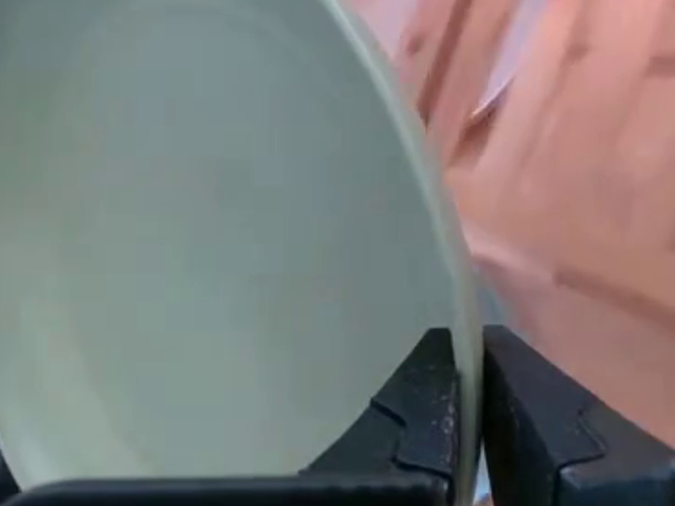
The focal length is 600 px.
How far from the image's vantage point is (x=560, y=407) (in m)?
0.071

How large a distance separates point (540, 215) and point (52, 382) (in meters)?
0.166

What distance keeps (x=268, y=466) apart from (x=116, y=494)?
12.8 cm

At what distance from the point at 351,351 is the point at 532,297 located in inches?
9.94

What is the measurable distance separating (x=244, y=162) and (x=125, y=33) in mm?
47

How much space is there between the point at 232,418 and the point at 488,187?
10.9cm

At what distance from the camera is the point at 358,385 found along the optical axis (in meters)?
0.134

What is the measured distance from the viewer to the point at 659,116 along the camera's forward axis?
0.163 metres

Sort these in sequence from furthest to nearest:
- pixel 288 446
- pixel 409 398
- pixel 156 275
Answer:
1. pixel 156 275
2. pixel 288 446
3. pixel 409 398

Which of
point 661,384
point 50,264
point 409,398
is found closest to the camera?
point 409,398

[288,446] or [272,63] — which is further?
[288,446]

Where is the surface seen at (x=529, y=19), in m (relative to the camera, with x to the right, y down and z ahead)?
(0.066, -0.080, 0.196)

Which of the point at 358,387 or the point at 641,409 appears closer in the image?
the point at 358,387

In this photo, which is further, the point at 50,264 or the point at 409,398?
the point at 50,264

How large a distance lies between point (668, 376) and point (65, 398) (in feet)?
0.929

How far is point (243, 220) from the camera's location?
151 millimetres

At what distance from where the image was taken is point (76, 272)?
197mm

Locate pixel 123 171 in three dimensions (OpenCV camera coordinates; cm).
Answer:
(-5.9, -2.3, 17.6)

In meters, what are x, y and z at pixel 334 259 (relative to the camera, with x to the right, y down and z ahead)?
(0.000, 0.001, 0.131)

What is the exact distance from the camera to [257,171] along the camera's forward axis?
0.142 meters

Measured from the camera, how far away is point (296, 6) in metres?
0.114

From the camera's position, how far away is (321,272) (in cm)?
13.5

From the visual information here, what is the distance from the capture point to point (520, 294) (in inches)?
14.28
